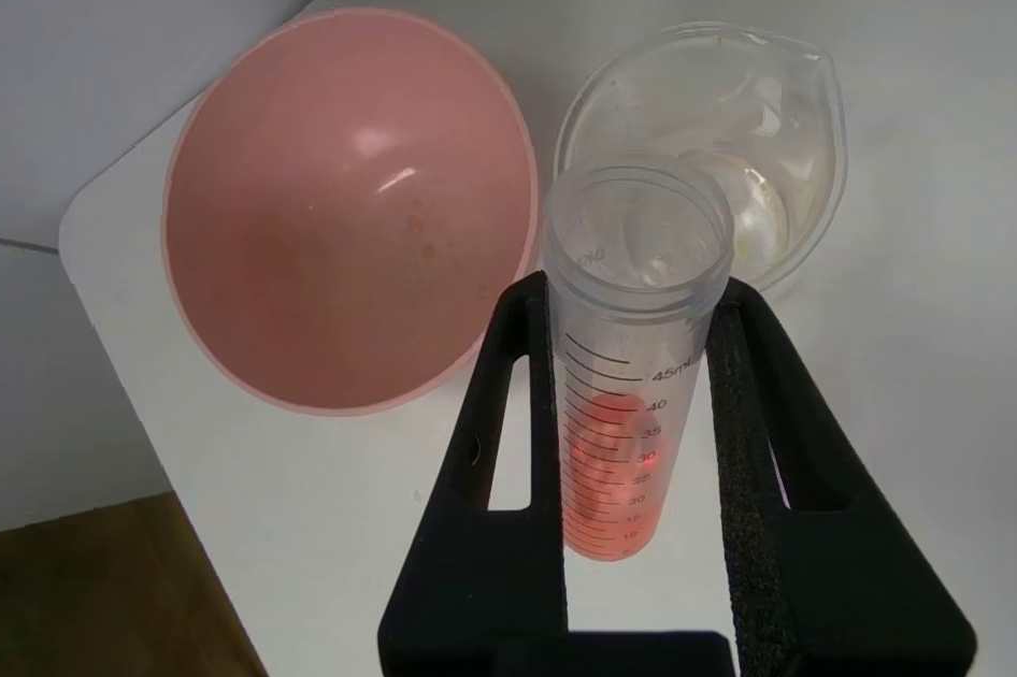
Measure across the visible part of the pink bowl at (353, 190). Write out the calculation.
Physical span: about 15.0 cm
Opposite edges: (238, 382), (457, 38)
Apparent span = sqrt((457 - 238)^2 + (382 - 38)^2) = 408 px
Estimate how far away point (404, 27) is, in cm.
25.7
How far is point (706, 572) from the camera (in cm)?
29.2
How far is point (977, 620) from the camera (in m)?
0.268
